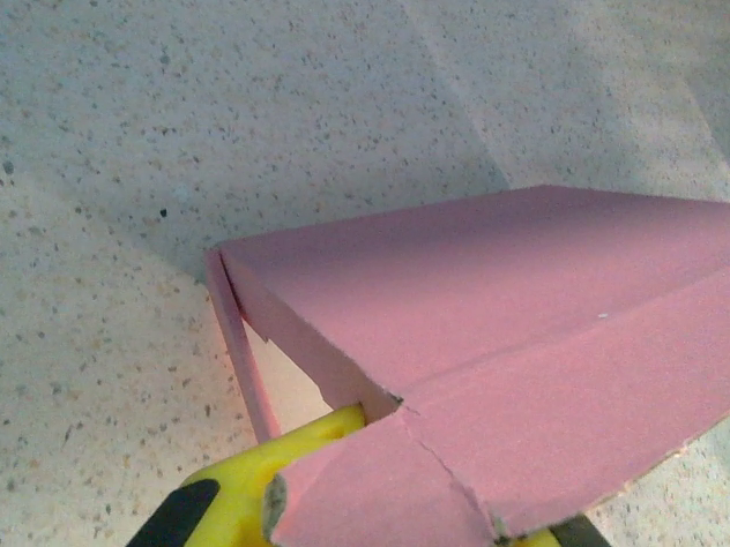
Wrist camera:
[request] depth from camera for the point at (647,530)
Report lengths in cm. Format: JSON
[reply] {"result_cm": 25.5}
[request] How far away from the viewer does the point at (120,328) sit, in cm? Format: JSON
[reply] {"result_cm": 17.7}
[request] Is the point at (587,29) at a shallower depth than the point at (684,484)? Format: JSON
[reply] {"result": false}
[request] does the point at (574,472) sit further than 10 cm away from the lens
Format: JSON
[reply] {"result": false}
